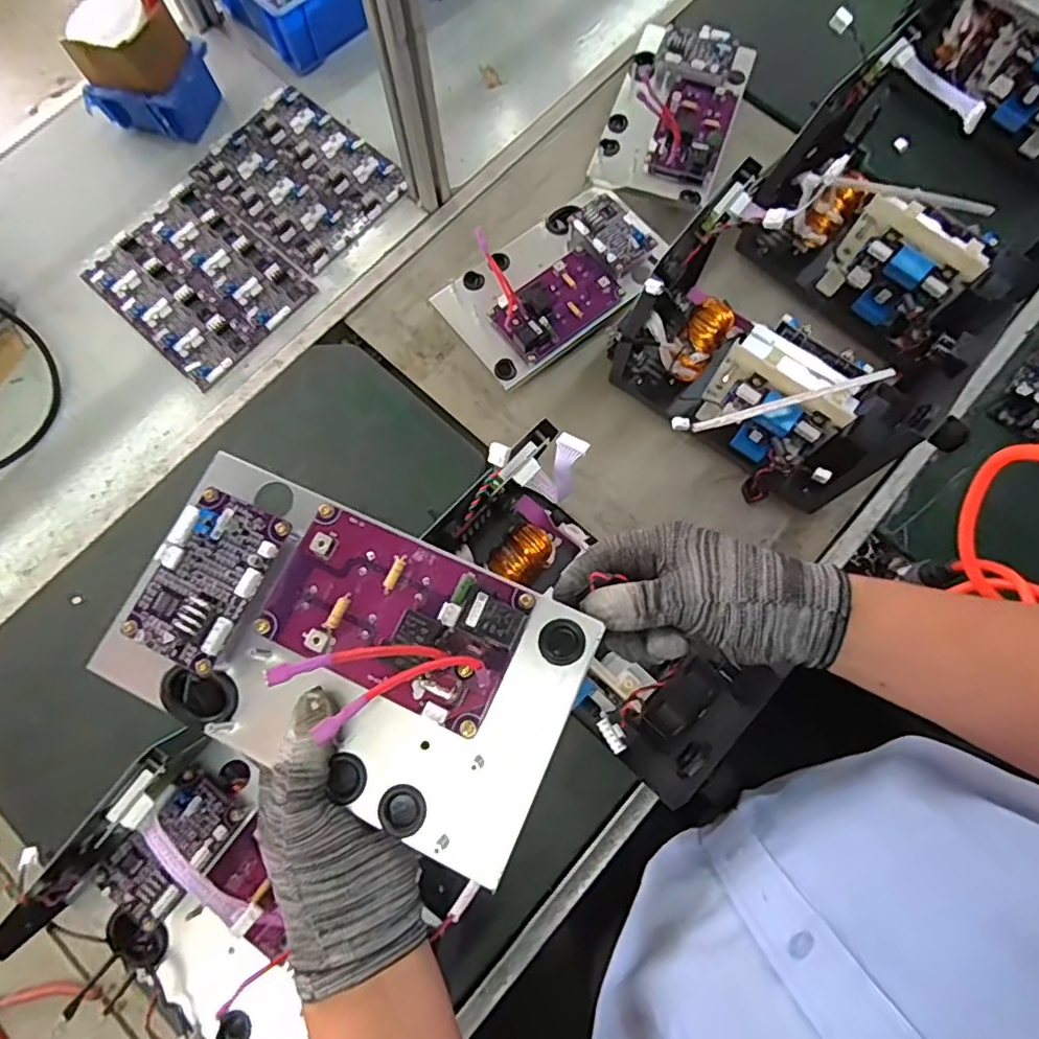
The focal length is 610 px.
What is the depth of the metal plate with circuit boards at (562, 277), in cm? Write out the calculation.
Endpoints: (472, 353), (641, 218)
Physical span ≈ 24.5 cm
Apparent span = √((641 - 472)² + (353 - 218)²) = 216 px
Distance = focal length × physical span / apparent span = 610 × 24.5 / 216 = 69.2 cm
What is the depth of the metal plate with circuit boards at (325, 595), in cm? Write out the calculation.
Endpoints: (158, 548), (551, 761)
Physical span ≈ 24.3 cm
Apparent span = √((551 - 158)² + (761 - 548)²) = 447 px
Distance = focal length × physical span / apparent span = 610 × 24.3 / 447 = 33.2 cm
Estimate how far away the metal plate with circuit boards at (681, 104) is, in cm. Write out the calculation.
Endpoints: (708, 24), (647, 194)
Physical span ≈ 22.0 cm
Apparent span = √((708 - 647)² + (194 - 24)²) = 181 px
Distance = focal length × physical span / apparent span = 610 × 22.0 / 181 = 74.1 cm
